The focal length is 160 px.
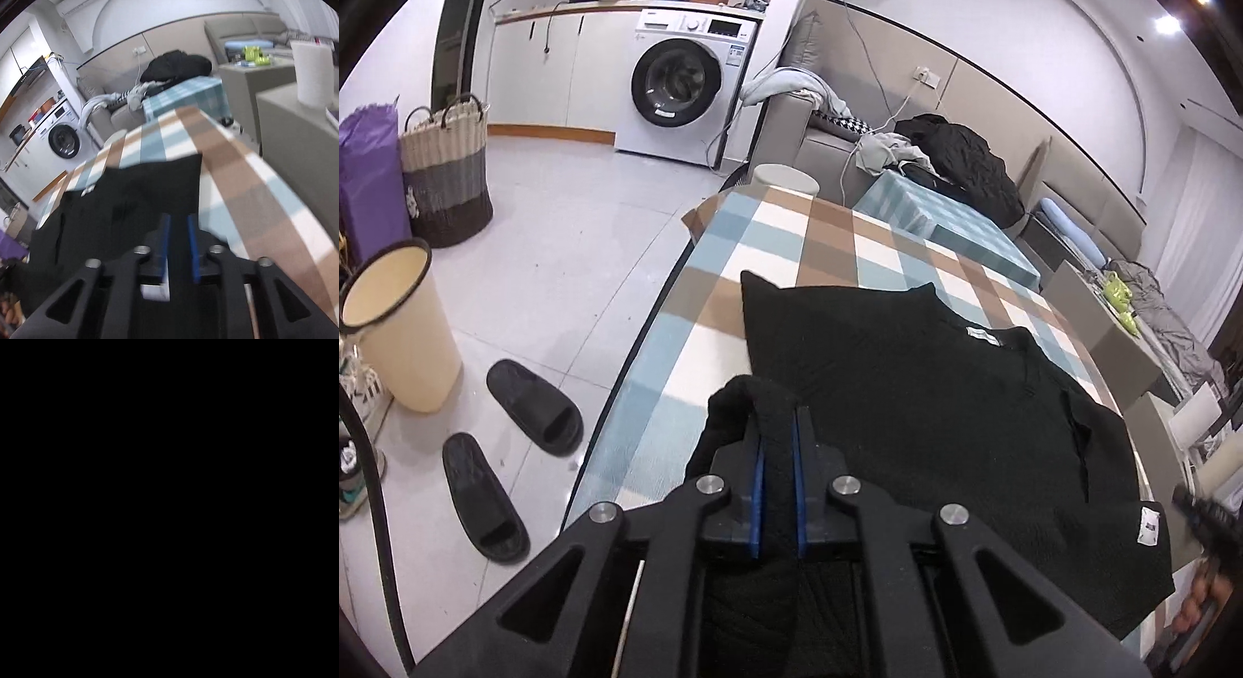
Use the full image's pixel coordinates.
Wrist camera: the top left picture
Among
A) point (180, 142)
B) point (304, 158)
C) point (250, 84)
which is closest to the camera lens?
point (304, 158)

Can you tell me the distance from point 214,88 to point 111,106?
3.900 ft

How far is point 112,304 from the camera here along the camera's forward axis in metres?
0.04

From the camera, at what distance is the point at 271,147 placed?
1.028ft

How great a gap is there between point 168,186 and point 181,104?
0.86 metres

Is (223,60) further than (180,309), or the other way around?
(223,60)

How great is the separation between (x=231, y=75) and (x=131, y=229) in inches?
30.37

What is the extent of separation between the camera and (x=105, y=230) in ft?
0.79

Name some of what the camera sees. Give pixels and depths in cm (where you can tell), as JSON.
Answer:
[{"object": "paper roll", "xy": [312, 75]}, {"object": "cloth", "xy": [243, 187], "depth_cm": 20.1}, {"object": "white tag", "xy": [156, 290], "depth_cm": 13.8}]

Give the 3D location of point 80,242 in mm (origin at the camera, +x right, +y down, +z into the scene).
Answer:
(-171, 134, 244)

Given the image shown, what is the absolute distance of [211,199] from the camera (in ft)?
0.70

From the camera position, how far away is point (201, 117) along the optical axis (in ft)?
1.34

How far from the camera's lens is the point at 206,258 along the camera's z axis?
0.07m

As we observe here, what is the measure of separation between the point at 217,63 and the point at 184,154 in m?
2.50

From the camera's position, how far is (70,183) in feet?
1.69

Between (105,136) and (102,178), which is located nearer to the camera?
(102,178)

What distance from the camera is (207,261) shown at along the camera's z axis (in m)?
0.07

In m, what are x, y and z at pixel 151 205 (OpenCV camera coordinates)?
(-0.028, 0.055, 0.242)
